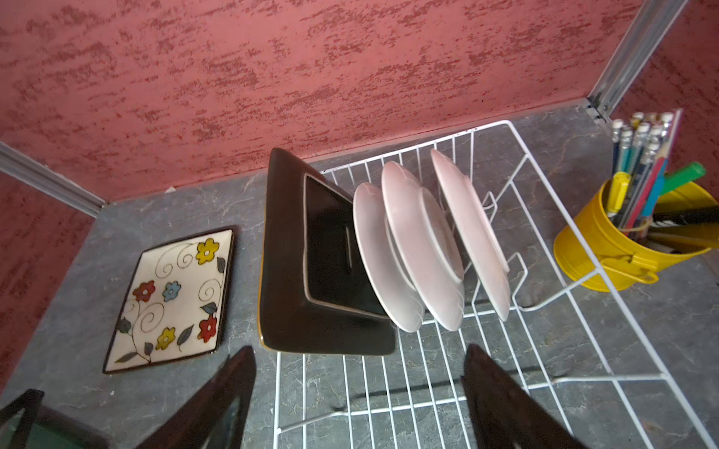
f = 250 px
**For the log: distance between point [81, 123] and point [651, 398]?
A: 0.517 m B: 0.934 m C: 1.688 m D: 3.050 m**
B

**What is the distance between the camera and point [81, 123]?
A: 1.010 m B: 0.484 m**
B

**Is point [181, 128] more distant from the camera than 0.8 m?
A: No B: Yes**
A

